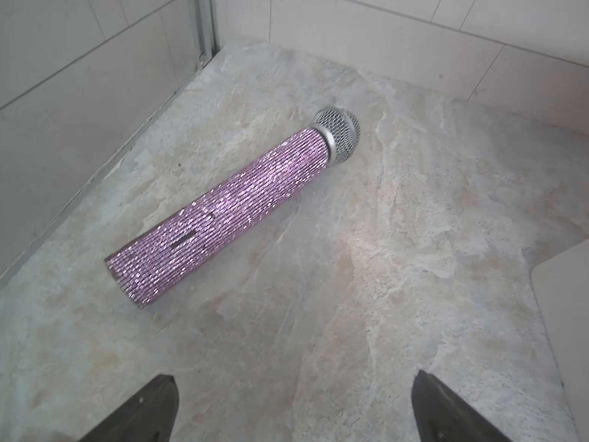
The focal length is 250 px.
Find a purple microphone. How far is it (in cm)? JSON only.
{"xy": [173, 248], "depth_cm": 15.8}
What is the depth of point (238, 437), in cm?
14.2
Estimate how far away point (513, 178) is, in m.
0.291
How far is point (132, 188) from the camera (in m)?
0.216
